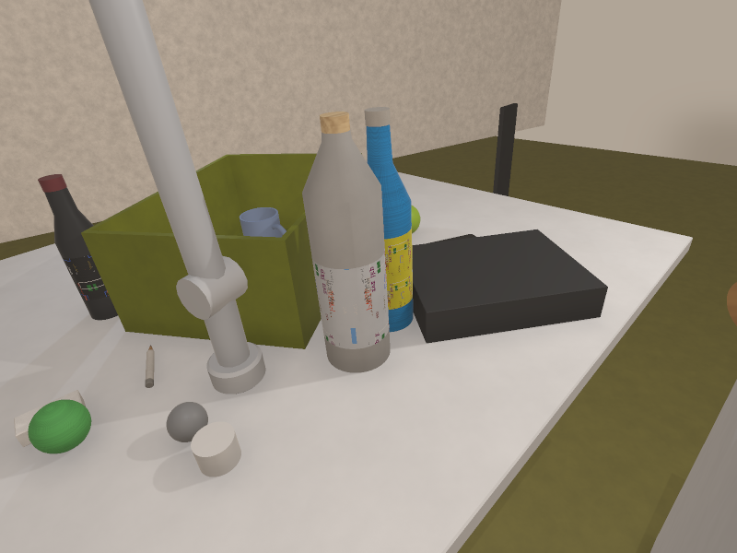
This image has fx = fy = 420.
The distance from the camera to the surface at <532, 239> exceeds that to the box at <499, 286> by 4.7 inches.
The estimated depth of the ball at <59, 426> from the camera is 17.6 inches.
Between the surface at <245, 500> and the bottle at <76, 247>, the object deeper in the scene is the bottle at <76, 247>.
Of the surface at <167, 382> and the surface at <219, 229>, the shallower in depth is the surface at <167, 382>.
